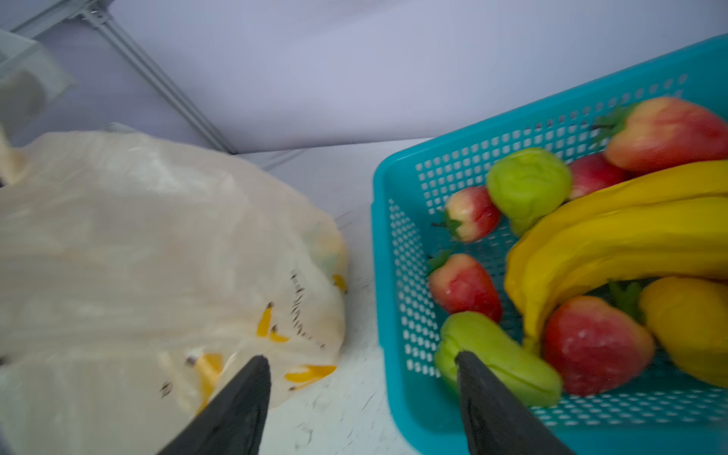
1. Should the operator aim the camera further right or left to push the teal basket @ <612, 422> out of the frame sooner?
Left
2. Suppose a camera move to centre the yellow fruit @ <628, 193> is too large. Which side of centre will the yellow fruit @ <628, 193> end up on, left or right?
Left
